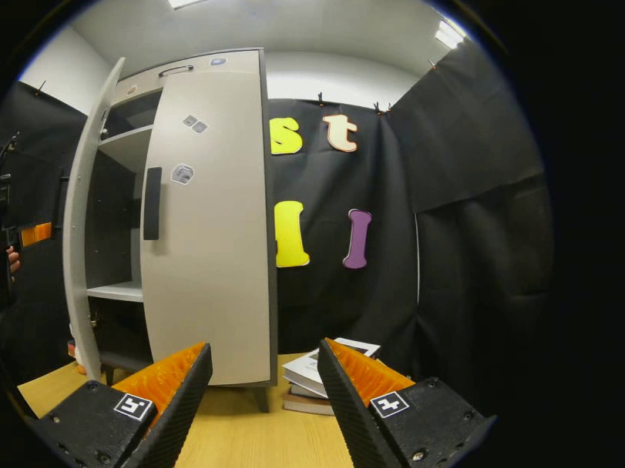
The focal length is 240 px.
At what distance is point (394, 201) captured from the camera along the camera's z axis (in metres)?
1.023

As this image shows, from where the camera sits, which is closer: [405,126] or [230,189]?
[230,189]

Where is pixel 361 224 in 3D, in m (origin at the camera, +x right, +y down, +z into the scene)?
(0.213, -0.051, 0.983)

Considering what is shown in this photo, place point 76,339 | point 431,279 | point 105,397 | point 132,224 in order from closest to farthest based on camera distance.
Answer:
point 105,397 < point 76,339 < point 132,224 < point 431,279

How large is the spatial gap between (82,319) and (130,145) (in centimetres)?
58.9

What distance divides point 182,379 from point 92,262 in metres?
0.669

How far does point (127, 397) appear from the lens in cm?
4.5

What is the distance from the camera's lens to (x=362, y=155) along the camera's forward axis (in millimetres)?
1018

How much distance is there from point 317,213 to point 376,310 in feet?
1.787

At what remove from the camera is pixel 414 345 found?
3.167 ft

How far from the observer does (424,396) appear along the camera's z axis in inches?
2.55

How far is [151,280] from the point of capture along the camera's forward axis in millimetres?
325

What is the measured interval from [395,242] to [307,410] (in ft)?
2.763

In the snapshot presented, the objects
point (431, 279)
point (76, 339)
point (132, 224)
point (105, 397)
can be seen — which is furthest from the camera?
point (431, 279)

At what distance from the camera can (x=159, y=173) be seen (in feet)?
1.128

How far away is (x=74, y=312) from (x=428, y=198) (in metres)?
1.350

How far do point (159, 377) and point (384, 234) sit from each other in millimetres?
1014

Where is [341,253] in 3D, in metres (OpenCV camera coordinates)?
(0.121, 0.087, 0.950)

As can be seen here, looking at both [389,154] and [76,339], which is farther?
[389,154]

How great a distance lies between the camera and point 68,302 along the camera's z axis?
304mm

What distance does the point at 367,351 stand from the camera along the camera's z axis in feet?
1.657

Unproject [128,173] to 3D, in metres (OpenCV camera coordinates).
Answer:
(-0.649, -0.293, 0.630)

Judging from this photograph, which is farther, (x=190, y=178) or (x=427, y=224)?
(x=427, y=224)
